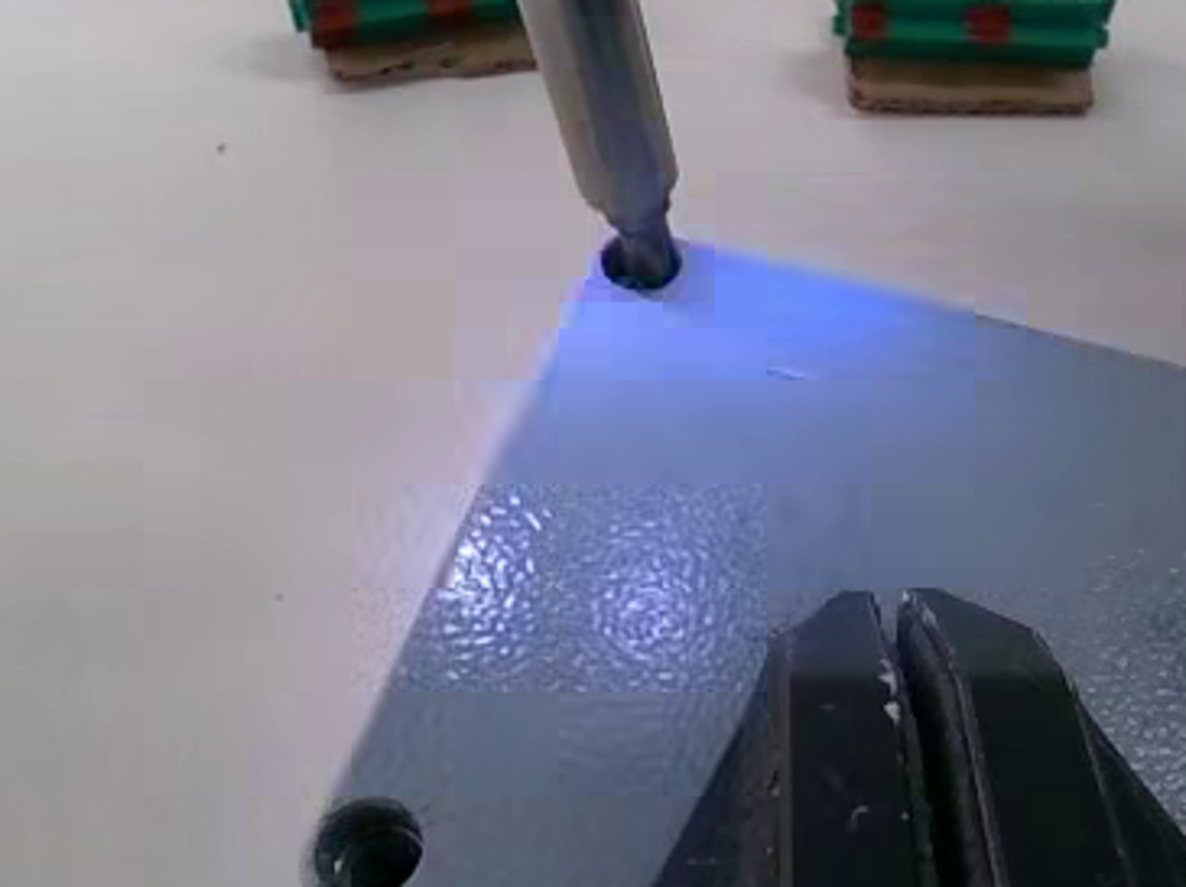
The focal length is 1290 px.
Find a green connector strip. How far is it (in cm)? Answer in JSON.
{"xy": [901, 8], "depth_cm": 20.3}
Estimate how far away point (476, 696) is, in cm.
9.9
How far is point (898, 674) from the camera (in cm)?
9.2
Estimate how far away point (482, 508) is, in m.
0.110
